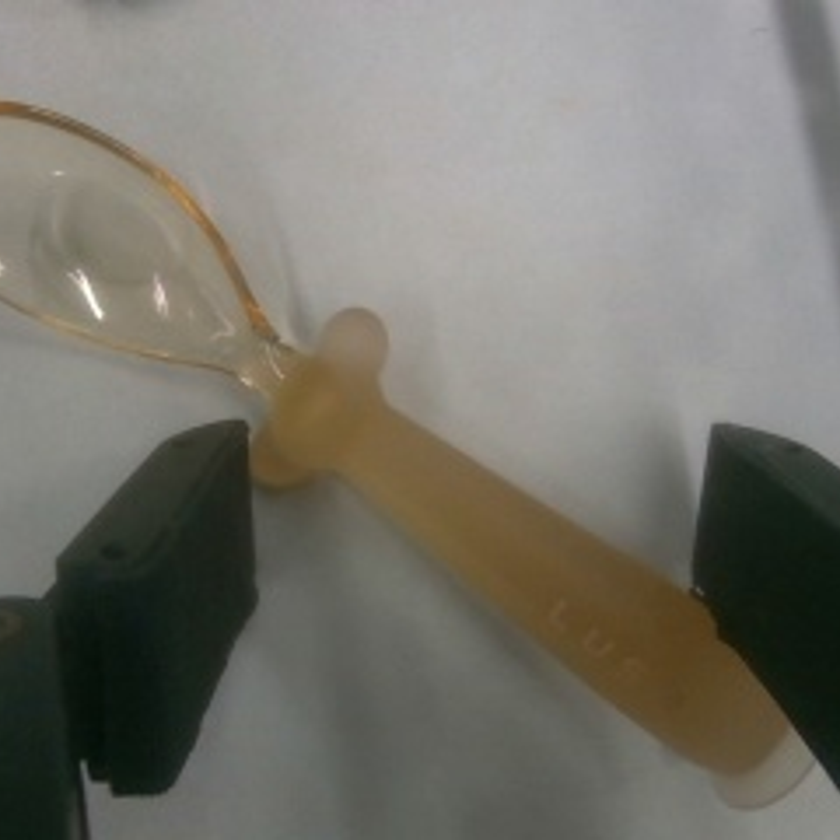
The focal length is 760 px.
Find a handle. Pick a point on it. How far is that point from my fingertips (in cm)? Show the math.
Where the fingertips would meet: at (465, 465), depth: about 11.2 cm
Handle: at (624, 628), depth: about 9.7 cm
Forward = object depth - fingertip depth = 9.7 - 11.2 = -1.5 cm
Right of the fingertips: about 1.9 cm
Down from the fingertips: about 2.0 cm
Straight-line distance = sqrt(forward^2 + right^2 + down^2) = sqrt((-1.5)^2 + 1.9^2 + 2.0^2) = 3.1 cm
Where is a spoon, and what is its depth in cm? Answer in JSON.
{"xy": [54, 218], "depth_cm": 10.5}
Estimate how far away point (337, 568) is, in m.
0.106
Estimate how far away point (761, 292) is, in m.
0.111
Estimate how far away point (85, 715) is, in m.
0.063
